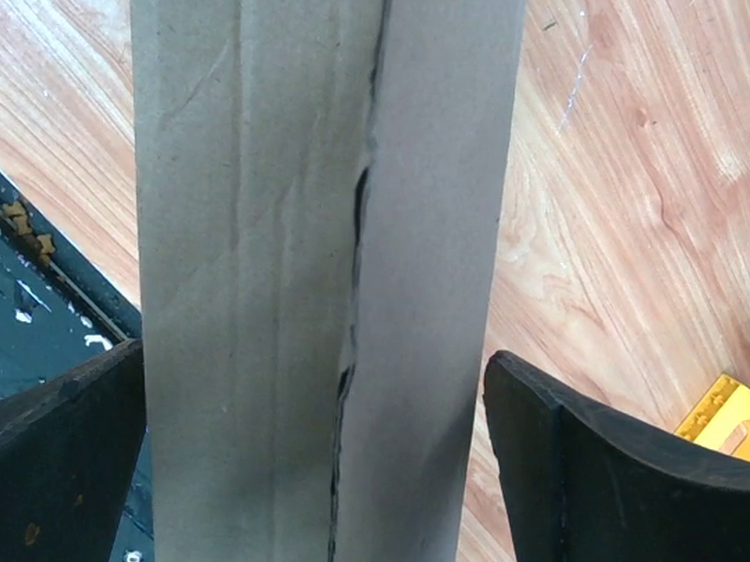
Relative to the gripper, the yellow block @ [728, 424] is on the right.
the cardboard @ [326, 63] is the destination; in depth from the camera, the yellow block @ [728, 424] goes closer
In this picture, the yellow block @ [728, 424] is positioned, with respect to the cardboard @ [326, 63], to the right.
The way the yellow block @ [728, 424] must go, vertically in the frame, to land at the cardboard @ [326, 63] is up.
